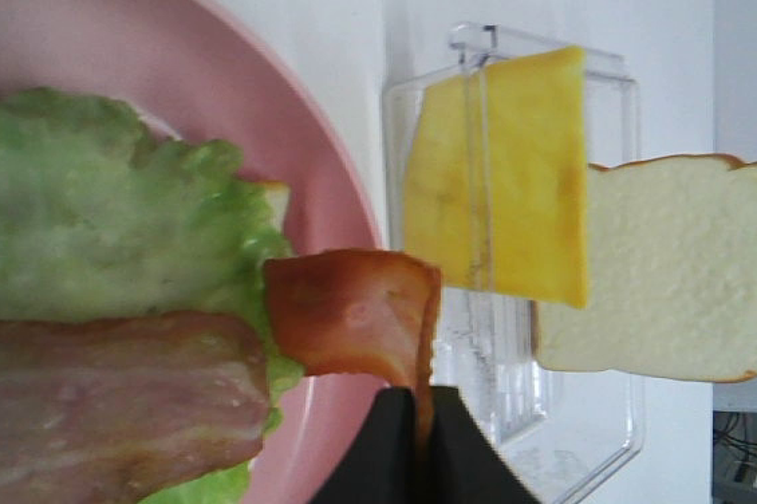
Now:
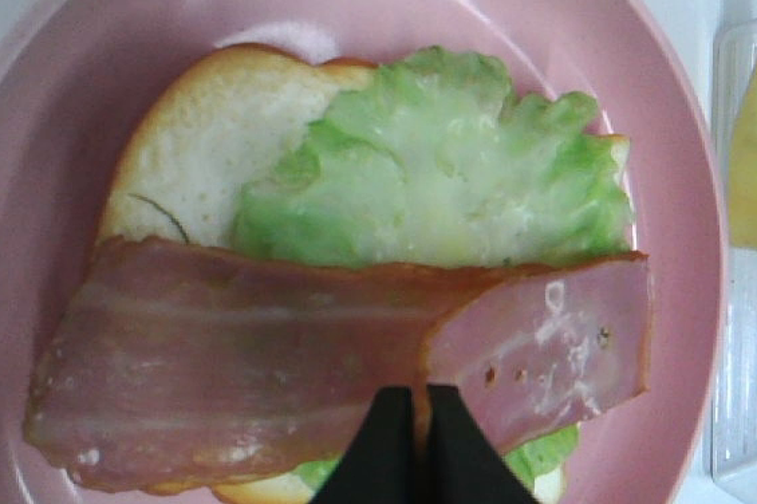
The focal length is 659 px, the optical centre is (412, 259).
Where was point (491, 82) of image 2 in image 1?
[116, 127]
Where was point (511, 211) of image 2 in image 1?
[153, 258]
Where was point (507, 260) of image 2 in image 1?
[152, 309]
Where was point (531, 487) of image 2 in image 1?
out of view
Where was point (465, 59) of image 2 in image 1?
[83, 103]
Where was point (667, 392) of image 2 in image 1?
[347, 423]
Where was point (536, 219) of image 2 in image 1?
[185, 265]
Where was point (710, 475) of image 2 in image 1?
hidden
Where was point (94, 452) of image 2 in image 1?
out of view
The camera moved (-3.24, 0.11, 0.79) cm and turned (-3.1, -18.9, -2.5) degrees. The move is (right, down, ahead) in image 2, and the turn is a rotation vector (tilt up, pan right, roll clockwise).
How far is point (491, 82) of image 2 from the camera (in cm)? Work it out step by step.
In image 1: (116, 127)
Lens distortion: small
With the camera's turn undone = (116, 127) rotated by (3.1, 18.9, 2.5) degrees = (355, 94)
Shift in x = 355 − 491 = -136 px
Pixels from centre = 355 − 412 = -57 px
Depth = (focal length × move right − pixels from centre × move ahead) / shift = (659 × (-3.24) − (-57) × 0.79) / (-136) = (-2135.16 − (-45.03)) / (-136) = -2090.13 / (-136) = 15.4 cm
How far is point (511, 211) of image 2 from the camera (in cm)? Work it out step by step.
In image 1: (153, 258)
Lens distortion: small
With the camera's turn undone = (153, 258) rotated by (3.1, 18.9, 2.5) degrees = (383, 217)
Shift in x = 383 − 511 = -128 px
Pixels from centre = 383 − 412 = -29 px
Depth = (focal length × move right − pixels from centre × move ahead) / shift = (659 × (-3.24) − (-29) × 0.79) / (-128) = (-2135.16 − (-22.91)) / (-128) = -2112.25 / (-128) = 16.5 cm
